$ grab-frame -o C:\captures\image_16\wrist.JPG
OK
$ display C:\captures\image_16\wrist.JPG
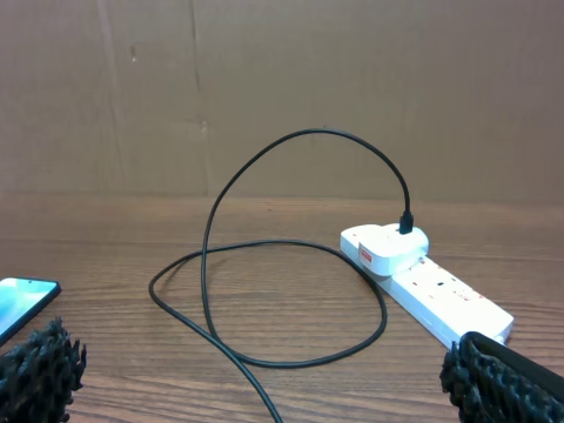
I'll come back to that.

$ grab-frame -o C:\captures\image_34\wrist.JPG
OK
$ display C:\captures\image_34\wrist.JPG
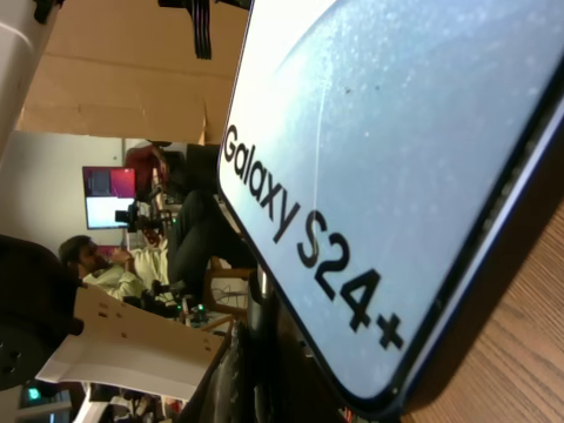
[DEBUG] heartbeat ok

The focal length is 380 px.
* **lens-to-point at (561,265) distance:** 260 mm
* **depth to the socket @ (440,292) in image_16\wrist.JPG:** 362 mm
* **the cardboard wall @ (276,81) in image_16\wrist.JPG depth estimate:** 559 mm
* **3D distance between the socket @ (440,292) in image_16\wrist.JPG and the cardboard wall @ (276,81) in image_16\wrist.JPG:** 368 mm
